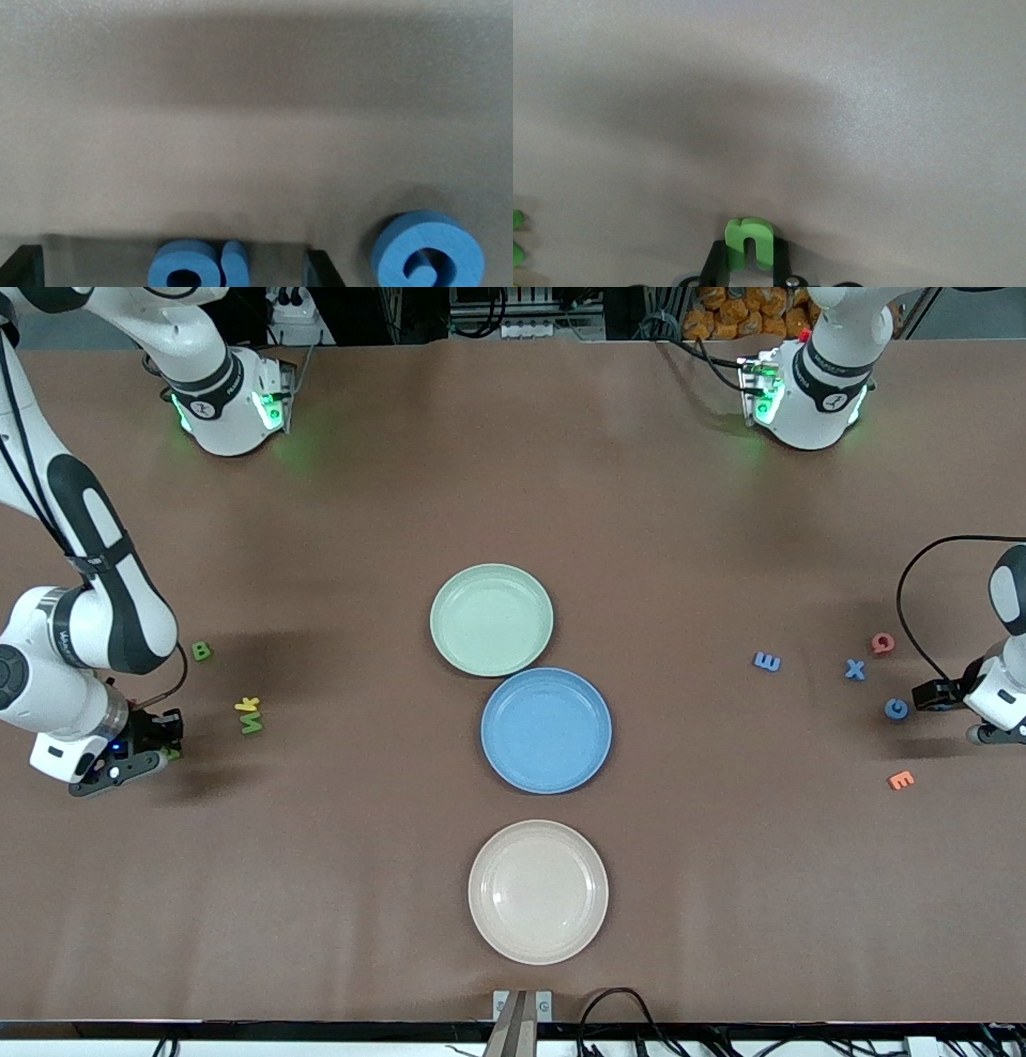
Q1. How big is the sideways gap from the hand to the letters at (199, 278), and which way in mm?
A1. Right 10 millimeters

